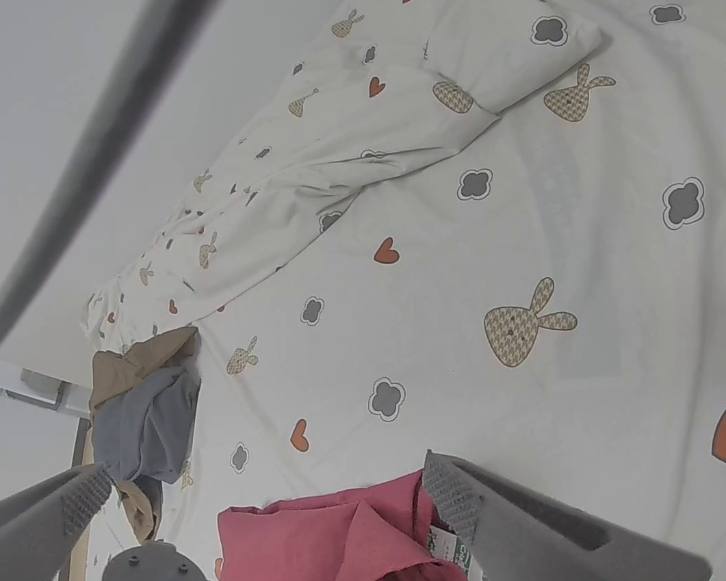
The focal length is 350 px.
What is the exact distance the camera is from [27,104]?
649 millimetres

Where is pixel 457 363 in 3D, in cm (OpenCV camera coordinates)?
(9.6, 7.1, 35.8)

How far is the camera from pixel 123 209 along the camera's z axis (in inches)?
39.84

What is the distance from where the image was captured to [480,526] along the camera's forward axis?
7.6cm

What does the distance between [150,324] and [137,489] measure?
0.53 m

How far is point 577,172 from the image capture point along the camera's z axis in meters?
0.34

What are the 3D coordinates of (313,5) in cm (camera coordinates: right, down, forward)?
(-8.4, -72.2, 75.2)

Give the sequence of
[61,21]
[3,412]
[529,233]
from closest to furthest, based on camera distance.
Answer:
[529,233] < [61,21] < [3,412]

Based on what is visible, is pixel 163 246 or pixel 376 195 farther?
pixel 163 246

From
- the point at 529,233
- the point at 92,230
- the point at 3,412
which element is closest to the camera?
the point at 529,233

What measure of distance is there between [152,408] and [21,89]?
0.98m

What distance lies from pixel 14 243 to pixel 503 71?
162.4 cm

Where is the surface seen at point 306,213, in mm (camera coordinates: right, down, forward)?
(-90, -128, 574)

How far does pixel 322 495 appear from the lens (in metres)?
0.38

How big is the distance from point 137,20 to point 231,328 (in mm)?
806

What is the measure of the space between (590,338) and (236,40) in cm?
96.4

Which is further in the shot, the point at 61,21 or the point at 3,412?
the point at 3,412

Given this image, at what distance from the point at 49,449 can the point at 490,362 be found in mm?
4148

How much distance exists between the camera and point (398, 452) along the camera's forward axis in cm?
35.6

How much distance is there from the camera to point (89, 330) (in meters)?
1.14

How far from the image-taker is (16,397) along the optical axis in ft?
8.47

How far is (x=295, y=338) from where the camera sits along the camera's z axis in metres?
0.53

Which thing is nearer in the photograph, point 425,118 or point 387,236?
point 425,118
